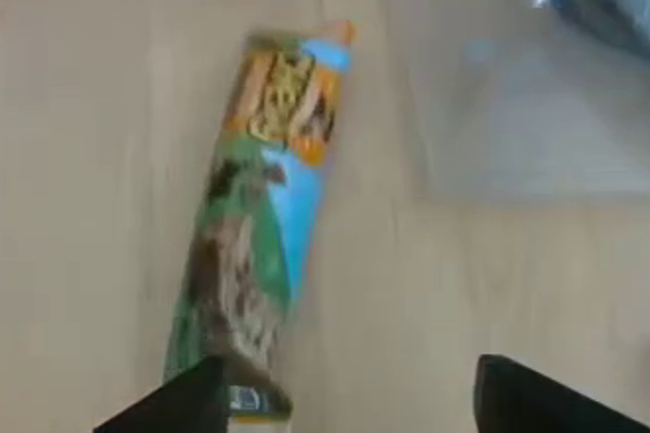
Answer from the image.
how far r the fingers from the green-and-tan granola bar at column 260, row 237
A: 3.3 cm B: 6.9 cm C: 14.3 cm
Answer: B
